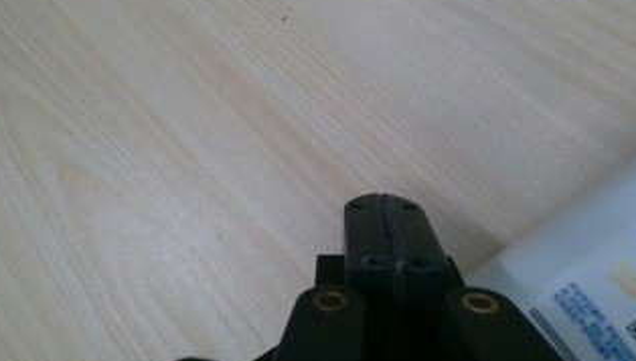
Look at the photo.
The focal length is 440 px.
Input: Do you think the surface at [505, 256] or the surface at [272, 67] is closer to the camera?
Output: The surface at [505, 256] is the nearer one.
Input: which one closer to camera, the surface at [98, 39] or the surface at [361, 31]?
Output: Going with the surface at [361, 31].
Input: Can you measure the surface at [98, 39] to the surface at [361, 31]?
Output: Around 98 mm.
